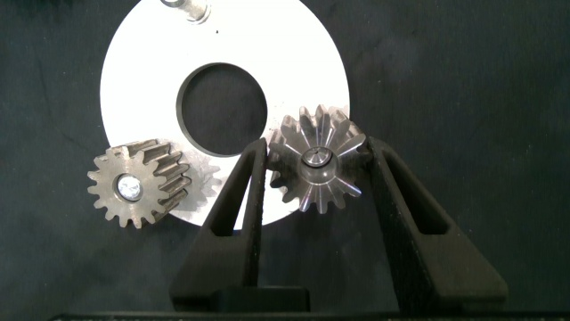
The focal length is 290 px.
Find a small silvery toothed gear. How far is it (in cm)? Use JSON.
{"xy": [139, 178], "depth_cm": 13.6}
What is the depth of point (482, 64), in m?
0.15
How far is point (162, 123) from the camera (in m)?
0.16
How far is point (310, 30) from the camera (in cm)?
14.4
